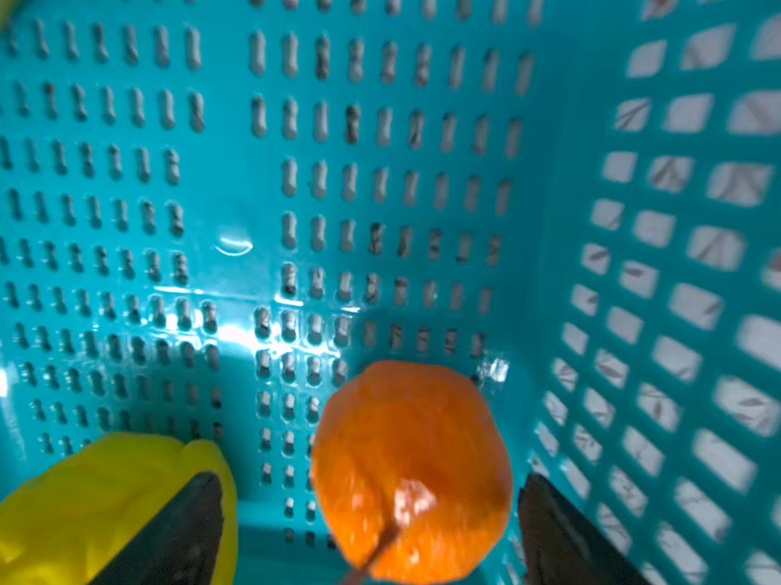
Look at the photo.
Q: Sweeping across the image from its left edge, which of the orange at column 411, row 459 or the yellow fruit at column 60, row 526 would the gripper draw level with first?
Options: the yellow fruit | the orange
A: the yellow fruit
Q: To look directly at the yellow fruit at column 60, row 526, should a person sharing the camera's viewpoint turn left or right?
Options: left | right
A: left
